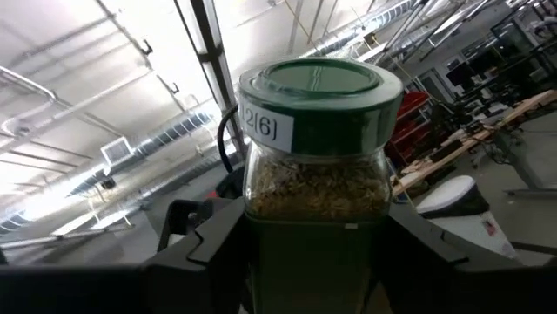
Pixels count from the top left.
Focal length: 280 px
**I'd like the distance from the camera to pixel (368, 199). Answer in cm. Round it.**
7

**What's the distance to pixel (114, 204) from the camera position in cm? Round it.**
454

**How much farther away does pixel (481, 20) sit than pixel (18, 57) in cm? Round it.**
269

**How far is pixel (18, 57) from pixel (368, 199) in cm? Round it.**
307

